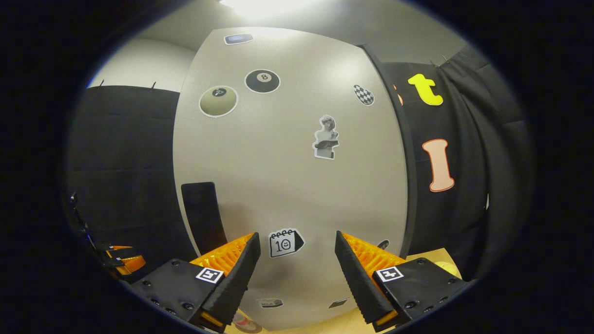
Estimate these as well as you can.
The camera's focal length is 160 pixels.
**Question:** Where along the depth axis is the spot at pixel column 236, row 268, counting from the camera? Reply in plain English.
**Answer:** The distance between the lens and the spot at pixel column 236, row 268 is 7.5 cm.

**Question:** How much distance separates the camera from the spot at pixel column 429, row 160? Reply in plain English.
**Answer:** Seen from the camera, the spot at pixel column 429, row 160 lies at a depth of 54.3 cm.

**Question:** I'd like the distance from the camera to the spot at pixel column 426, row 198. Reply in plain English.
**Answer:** The spot at pixel column 426, row 198 appears at a camera distance of 53.5 cm.

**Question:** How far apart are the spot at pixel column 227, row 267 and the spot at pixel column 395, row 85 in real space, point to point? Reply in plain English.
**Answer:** Straight-line distance, the spot at pixel column 227, row 267 to the spot at pixel column 395, row 85: 100.8 cm.

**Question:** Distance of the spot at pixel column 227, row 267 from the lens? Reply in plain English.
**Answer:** Along the camera's viewing axis, the spot at pixel column 227, row 267 is 7.7 cm out.

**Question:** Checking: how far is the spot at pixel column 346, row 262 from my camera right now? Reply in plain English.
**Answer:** From the lens, the spot at pixel column 346, row 262 is about 9.9 cm away.

